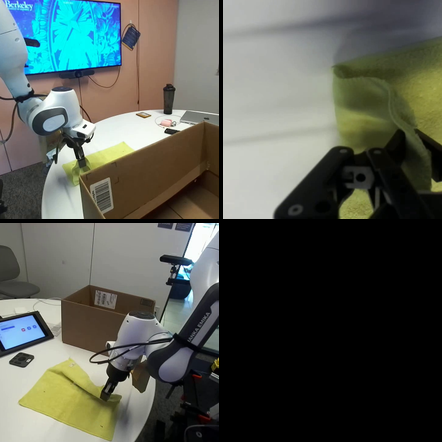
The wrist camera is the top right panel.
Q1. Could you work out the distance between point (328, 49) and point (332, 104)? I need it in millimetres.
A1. ~48 millimeters

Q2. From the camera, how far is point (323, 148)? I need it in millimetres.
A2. ~226 millimeters

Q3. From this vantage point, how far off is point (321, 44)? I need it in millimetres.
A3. ~182 millimeters

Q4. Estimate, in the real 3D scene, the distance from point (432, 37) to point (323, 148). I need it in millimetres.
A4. ~143 millimeters

